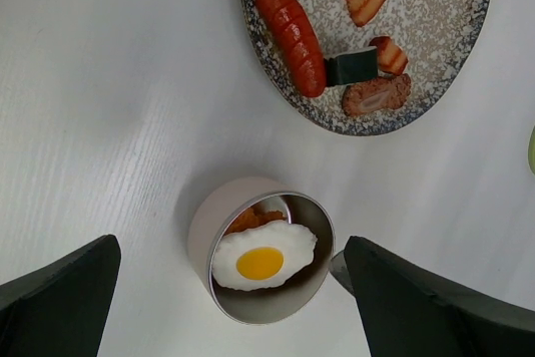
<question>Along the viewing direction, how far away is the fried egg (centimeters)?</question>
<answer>32.3</answer>
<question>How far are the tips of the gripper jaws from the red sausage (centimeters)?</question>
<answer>20.5</answer>
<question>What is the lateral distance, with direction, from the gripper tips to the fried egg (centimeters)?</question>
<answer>right by 2.1</answer>
